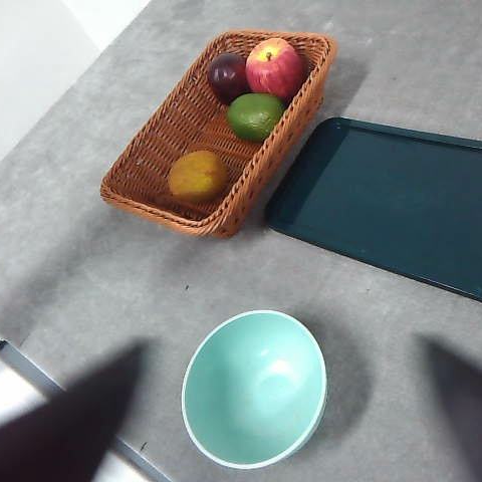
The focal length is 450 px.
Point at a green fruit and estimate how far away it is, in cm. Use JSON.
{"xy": [253, 114], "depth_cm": 51.3}
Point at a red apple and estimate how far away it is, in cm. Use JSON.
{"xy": [273, 64], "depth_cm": 52.0}
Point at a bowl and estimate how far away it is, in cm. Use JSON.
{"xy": [253, 394], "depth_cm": 40.4}
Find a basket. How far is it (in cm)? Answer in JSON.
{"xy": [189, 123], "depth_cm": 59.1}
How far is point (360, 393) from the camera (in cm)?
37.6
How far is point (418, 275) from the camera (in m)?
0.401
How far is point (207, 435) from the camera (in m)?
0.357
